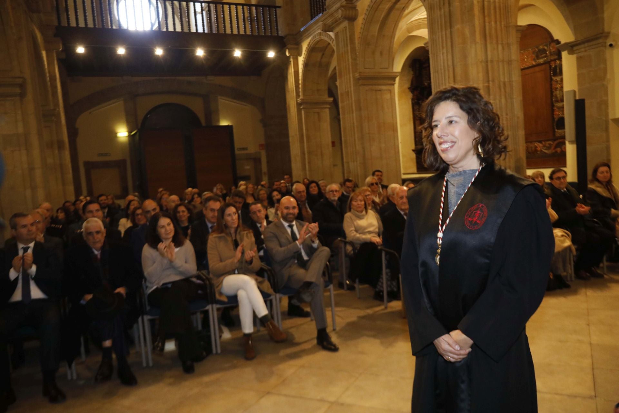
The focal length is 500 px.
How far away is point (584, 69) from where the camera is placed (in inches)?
381

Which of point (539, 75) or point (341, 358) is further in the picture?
point (539, 75)

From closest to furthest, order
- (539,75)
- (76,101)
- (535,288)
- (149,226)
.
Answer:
(535,288) → (149,226) → (539,75) → (76,101)

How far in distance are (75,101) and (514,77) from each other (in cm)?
1516

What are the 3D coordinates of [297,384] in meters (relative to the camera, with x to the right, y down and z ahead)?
(-0.09, 1.31, 3.71)

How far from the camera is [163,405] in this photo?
11.7 feet

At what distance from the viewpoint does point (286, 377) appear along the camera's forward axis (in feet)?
12.6

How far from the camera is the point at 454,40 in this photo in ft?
23.5

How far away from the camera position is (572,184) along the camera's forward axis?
10281 mm

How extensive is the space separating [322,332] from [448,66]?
181 inches

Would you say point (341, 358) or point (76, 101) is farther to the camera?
point (76, 101)

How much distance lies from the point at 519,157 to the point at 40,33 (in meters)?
11.1

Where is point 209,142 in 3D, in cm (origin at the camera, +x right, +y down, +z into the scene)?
(-331, -210, 1656)

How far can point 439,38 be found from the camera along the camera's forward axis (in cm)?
737

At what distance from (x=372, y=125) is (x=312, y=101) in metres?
3.82

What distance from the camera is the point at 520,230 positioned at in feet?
5.64

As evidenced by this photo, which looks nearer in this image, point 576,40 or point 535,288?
point 535,288

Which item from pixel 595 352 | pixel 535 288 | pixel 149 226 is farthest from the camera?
pixel 149 226

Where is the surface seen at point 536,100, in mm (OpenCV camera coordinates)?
(5126, -2397, 11344)

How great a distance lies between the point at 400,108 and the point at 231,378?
1339 cm

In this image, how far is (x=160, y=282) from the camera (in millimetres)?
4438

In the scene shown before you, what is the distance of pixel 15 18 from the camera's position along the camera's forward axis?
9.02 metres

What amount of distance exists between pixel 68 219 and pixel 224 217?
453 cm
